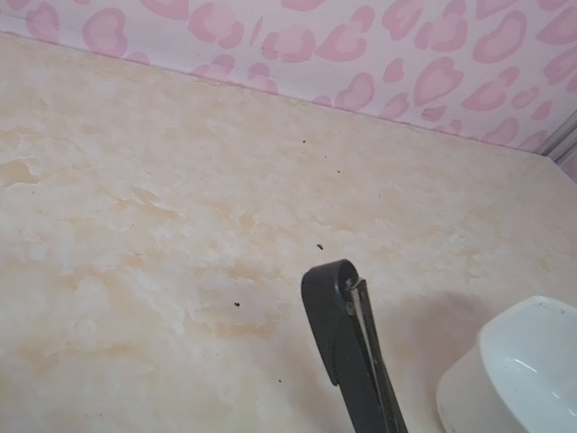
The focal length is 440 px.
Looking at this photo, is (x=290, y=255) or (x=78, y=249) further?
(x=290, y=255)

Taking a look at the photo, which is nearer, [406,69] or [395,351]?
[395,351]

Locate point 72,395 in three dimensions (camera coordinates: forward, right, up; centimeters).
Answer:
(23.5, -12.8, -10.1)

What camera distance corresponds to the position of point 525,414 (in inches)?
16.35

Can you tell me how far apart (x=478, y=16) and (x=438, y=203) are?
0.266m

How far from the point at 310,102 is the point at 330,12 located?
12.5 centimetres

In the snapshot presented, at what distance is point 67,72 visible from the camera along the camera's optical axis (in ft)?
1.442

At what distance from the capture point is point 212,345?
12.12 inches

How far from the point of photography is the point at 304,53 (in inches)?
25.00

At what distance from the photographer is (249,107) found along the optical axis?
1.846 feet

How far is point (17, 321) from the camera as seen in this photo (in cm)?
24.3

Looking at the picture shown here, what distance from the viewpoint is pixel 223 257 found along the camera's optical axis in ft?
1.217

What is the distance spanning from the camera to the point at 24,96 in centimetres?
38.1

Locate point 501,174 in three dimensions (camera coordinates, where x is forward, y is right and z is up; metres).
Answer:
(0.759, 0.297, 0.058)

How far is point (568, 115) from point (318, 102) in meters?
0.449

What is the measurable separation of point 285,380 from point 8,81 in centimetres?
37.0

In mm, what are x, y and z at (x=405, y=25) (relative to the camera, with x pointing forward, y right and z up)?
(662, 147, 243)

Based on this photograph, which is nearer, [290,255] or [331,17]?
[290,255]

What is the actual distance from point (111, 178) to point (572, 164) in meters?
0.829

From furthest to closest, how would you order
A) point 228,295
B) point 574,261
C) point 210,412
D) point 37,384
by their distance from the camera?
1. point 574,261
2. point 228,295
3. point 210,412
4. point 37,384

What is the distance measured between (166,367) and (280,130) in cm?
34.9

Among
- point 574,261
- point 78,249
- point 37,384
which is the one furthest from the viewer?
point 574,261

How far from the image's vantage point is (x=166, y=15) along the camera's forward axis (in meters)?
0.530
